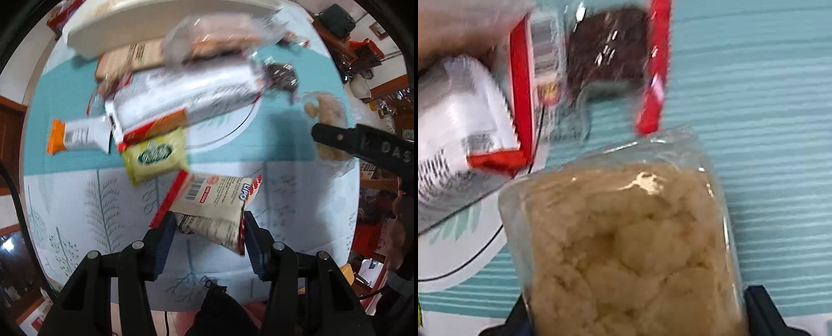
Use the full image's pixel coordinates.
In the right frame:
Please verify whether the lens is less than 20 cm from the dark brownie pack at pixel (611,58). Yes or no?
yes
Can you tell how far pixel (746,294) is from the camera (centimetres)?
10.2
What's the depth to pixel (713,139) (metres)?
0.145
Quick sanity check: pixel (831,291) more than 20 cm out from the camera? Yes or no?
no
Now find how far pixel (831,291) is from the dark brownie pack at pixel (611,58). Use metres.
0.122
